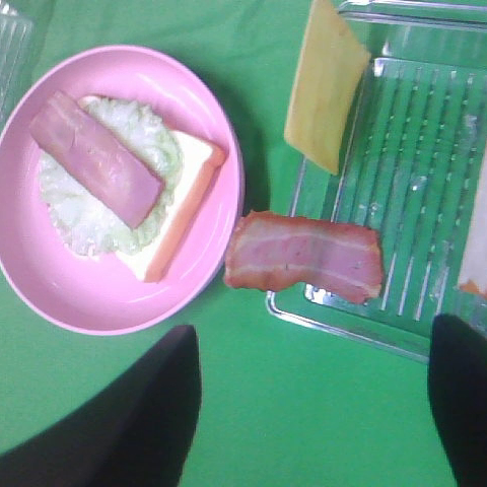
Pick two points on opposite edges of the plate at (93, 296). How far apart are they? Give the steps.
True span ≈ 20.1 cm
Edge pixels: (63, 327), (165, 55)
Span in pixels = sqrt((165 - 63)^2 + (327 - 55)^2) = 290 px
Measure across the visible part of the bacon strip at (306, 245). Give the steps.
True span ≈ 4.1 cm
Edge pixels: (302, 281), (310, 219)
Span in pixels = sqrt((310 - 302)^2 + (281 - 219)^2) = 63 px
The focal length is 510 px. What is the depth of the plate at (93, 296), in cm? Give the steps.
Depth = focal length * true span / span in pixels = 510 * 20.1 / 290 = 35.3 cm
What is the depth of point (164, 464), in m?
0.095
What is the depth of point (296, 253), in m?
0.311
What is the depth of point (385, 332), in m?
0.321
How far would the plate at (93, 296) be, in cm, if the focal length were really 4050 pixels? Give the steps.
Depth = focal length * true span / span in pixels = 4050 * 20.1 / 290 = 280.7 cm
